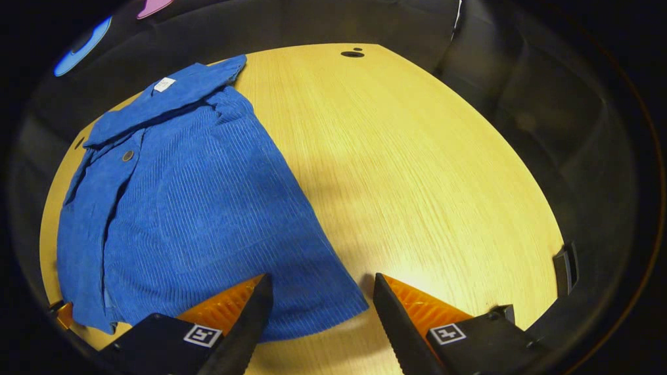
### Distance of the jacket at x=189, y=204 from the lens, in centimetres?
15.4

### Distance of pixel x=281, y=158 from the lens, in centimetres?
19.2

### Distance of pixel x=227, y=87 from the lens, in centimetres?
27.3

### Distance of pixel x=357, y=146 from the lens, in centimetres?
21.0

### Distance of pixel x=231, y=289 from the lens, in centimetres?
10.0

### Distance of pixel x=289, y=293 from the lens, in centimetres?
12.1

